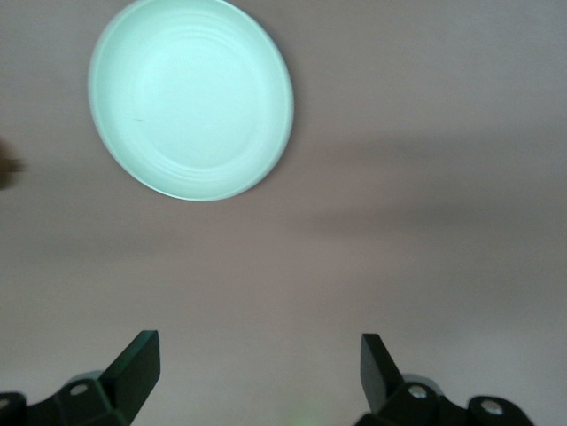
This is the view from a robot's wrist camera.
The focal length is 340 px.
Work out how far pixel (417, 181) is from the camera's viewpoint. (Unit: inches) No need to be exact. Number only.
17
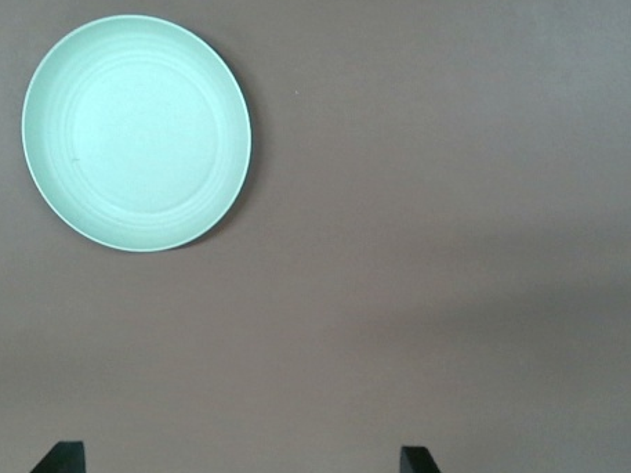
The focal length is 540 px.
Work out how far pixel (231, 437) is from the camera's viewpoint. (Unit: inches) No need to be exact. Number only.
24
